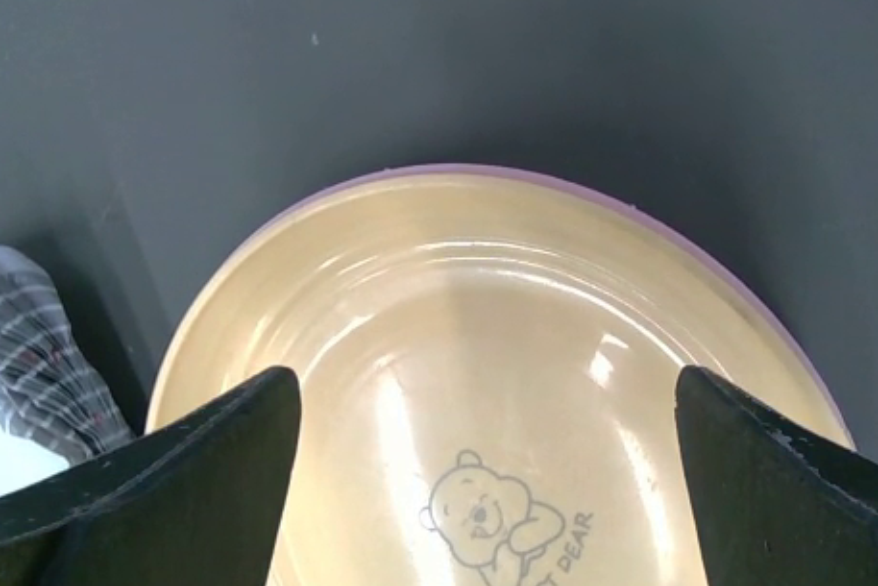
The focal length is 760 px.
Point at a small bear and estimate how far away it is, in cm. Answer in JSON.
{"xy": [487, 513], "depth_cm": 21.0}
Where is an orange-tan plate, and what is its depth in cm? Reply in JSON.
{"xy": [487, 571], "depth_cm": 21.3}
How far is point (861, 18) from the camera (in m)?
0.17
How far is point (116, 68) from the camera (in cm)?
23.4
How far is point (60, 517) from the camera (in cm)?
7.6
